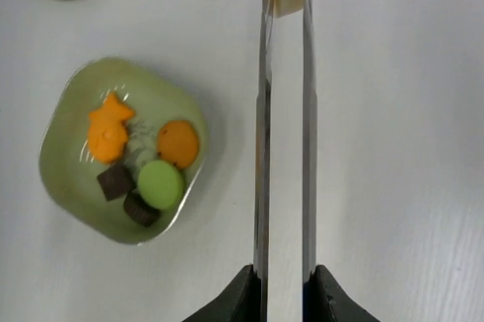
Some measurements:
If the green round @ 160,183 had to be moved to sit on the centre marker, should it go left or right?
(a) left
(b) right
b
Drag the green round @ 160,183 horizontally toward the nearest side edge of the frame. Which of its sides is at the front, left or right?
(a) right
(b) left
b
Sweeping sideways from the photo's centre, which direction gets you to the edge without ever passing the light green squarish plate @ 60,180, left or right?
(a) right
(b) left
a
